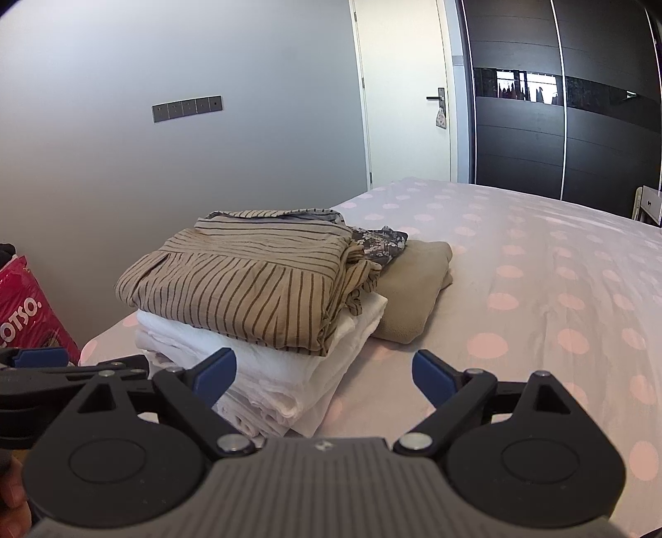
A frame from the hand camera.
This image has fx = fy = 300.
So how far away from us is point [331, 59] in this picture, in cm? 200.5 cm
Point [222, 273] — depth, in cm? 32.1 cm
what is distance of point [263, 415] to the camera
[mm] 338 mm
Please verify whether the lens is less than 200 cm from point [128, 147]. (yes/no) yes
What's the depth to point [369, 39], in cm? 208.3 cm
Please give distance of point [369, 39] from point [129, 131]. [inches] 84.2 in
